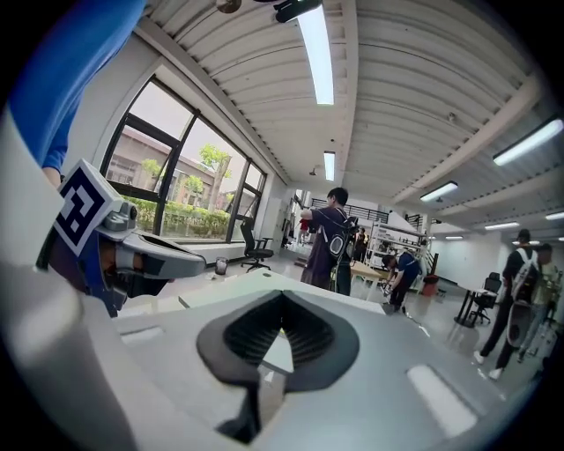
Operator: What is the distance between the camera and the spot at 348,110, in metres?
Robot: ~1.268 m
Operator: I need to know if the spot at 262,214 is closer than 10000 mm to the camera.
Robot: yes
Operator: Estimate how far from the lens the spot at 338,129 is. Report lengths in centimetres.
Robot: ~184.0 cm
